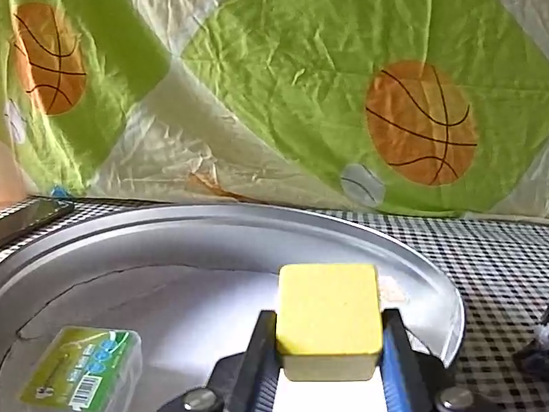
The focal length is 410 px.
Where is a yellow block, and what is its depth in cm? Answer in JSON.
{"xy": [329, 320], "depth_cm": 10.9}
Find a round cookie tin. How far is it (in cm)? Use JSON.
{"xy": [421, 290], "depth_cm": 24.9}
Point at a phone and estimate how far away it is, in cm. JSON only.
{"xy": [17, 223], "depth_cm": 39.8}
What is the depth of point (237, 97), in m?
0.488
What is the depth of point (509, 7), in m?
0.455
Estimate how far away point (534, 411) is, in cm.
20.4
